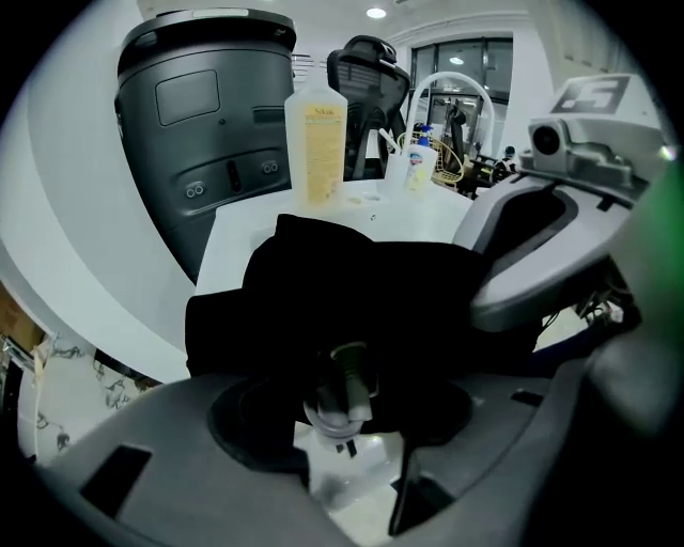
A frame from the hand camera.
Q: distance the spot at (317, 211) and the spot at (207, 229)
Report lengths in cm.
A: 35.8 cm
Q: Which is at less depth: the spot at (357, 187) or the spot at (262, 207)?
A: The spot at (262, 207)
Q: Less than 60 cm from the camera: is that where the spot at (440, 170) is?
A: Nope
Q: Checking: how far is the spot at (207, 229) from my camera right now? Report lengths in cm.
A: 39.1 cm
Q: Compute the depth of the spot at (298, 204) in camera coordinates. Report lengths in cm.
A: 30.6 cm
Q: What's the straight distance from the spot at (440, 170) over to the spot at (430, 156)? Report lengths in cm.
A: 119.3 cm
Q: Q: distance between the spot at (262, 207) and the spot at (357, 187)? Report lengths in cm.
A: 26.3 cm
